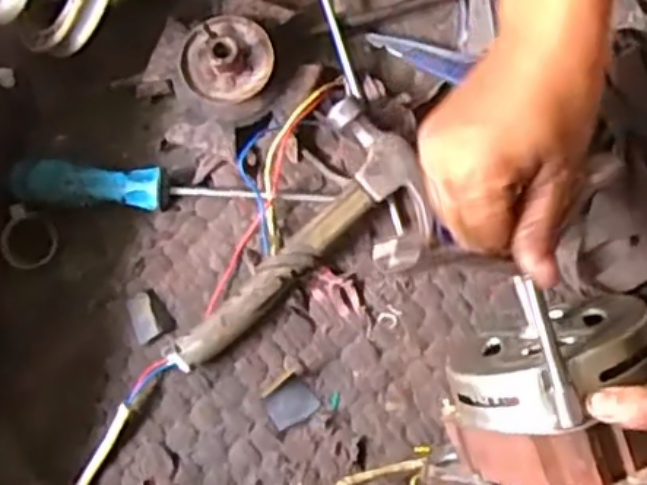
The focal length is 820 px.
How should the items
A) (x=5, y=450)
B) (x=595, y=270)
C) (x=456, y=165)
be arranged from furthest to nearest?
(x=5, y=450), (x=595, y=270), (x=456, y=165)

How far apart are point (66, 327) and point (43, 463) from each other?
9.3 cm

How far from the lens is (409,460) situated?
517mm

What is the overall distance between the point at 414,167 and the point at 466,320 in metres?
0.106

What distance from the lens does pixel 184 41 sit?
0.548 meters

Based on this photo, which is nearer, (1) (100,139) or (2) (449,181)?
(2) (449,181)

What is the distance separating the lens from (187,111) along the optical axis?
55.0 cm

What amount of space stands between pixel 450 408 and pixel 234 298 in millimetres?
149

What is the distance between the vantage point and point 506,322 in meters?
0.542

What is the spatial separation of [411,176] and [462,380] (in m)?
0.150

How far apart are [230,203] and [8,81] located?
188 mm

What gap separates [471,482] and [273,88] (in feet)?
0.906

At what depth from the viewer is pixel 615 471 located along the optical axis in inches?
16.14

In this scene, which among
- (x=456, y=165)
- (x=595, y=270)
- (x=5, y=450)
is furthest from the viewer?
(x=5, y=450)

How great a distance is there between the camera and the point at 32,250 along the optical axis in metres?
0.559

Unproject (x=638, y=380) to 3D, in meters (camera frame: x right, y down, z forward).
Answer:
(0.156, 0.068, 0.413)

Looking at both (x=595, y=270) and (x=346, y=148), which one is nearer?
(x=595, y=270)

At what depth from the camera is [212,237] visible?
0.549 m

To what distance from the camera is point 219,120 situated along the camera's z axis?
1.777ft

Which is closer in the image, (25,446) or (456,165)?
(456,165)

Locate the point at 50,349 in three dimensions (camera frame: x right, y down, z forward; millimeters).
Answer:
(-188, 74, 556)

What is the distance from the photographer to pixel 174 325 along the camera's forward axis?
539 millimetres

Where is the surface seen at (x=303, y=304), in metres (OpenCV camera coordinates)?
(-0.014, 0.041, 0.541)
